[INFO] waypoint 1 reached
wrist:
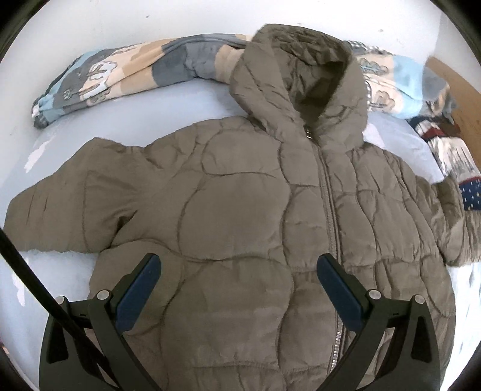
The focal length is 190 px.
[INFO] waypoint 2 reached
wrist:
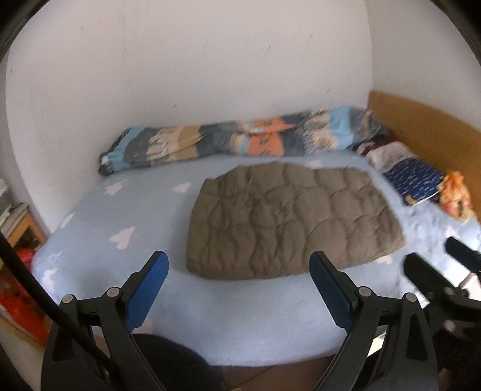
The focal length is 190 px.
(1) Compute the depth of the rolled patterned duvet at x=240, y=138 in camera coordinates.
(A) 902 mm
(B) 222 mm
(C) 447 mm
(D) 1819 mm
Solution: A
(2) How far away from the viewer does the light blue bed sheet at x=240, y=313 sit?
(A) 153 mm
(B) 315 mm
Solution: B
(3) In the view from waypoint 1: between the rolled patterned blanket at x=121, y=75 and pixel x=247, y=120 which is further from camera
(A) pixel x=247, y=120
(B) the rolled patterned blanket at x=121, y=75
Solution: B
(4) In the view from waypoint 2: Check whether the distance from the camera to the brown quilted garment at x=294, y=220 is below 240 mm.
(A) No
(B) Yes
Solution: A
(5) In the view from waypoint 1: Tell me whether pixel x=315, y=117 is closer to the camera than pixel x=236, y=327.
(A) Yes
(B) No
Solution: B
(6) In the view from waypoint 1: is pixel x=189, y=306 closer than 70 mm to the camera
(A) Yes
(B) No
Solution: B
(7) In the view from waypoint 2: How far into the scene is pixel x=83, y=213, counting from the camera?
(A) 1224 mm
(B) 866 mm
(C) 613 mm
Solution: C
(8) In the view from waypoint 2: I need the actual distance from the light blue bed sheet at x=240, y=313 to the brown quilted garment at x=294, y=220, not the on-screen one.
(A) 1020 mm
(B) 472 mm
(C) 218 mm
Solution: C
